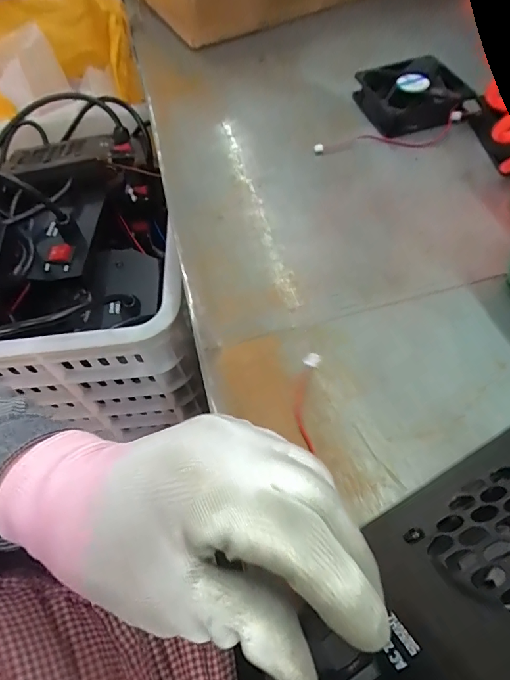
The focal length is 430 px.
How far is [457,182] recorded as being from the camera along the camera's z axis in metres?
0.380

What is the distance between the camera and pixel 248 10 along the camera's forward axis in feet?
1.695

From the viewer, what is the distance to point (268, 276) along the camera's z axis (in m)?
0.344

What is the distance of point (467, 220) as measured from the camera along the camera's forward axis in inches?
14.06

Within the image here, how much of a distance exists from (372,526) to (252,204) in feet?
0.917

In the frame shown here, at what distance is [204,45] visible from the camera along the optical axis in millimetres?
545

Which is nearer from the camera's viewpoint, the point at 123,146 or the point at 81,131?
the point at 123,146

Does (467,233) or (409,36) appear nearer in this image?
(467,233)

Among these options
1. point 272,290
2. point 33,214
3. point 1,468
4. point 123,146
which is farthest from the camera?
point 123,146

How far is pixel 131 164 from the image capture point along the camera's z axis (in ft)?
1.852

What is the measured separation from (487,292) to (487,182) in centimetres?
13.0

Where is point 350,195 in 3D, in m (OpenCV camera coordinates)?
(0.083, -0.125, 0.370)

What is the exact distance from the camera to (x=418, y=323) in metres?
0.307

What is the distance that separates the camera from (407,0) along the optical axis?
54.9cm

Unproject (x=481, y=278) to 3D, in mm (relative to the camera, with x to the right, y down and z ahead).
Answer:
(172, -47, 325)

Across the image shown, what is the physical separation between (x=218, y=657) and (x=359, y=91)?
531 millimetres

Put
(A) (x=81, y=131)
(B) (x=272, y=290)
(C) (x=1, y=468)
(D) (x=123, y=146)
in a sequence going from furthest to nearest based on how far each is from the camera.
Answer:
(A) (x=81, y=131) > (D) (x=123, y=146) > (B) (x=272, y=290) > (C) (x=1, y=468)

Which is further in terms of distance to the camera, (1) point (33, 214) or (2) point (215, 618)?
(1) point (33, 214)

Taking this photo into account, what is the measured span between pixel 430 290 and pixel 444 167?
0.146 metres

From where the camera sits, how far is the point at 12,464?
0.614ft

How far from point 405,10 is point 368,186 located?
35.7 cm

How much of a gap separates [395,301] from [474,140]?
0.726 feet

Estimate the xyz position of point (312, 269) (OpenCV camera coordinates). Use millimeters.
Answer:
(46, -57, 341)
